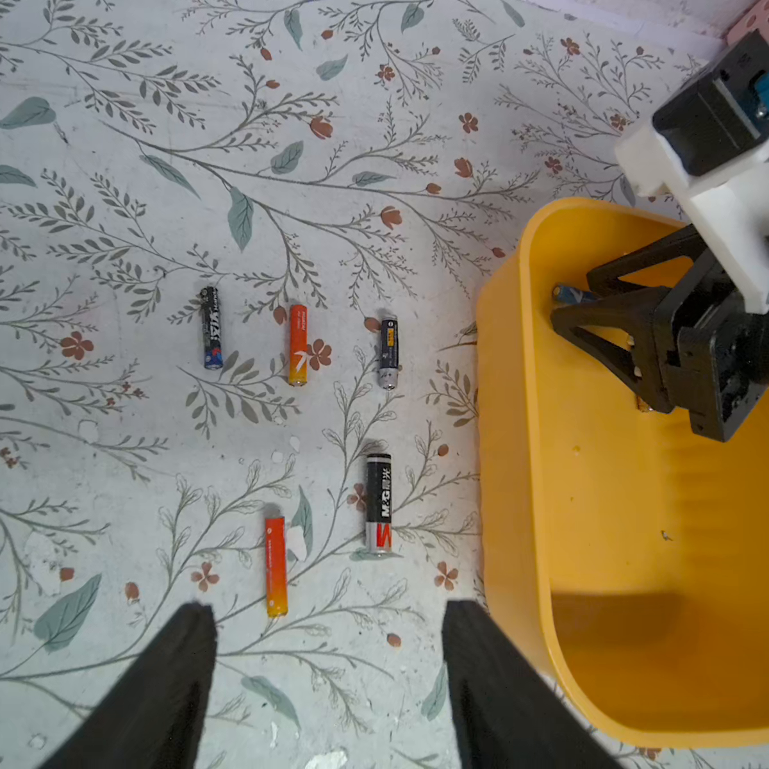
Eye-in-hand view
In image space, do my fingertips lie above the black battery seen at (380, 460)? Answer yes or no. No.
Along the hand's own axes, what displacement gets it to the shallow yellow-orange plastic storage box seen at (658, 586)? The fingertips will meet the shallow yellow-orange plastic storage box seen at (658, 586) after a gripper-frame move of 192 mm right, 133 mm down and 117 mm forward.
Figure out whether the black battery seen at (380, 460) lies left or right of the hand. Easy: right.
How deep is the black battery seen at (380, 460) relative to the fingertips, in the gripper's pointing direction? The black battery seen at (380, 460) is 127 mm ahead.
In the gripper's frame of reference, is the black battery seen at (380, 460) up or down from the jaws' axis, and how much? The gripper's vertical error to the black battery seen at (380, 460), expressed in its own frame, is 53 mm down.
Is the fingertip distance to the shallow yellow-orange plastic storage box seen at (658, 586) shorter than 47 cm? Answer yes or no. yes
